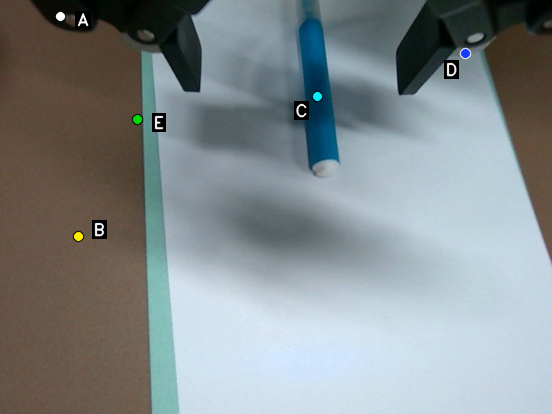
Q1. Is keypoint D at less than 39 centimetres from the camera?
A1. Yes

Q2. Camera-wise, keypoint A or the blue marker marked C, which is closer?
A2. Keypoint A

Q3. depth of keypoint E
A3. 20.2 centimetres

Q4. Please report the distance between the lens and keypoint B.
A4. 18.5 centimetres

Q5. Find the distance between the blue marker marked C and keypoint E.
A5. 11.0 centimetres

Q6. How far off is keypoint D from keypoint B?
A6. 25.0 centimetres

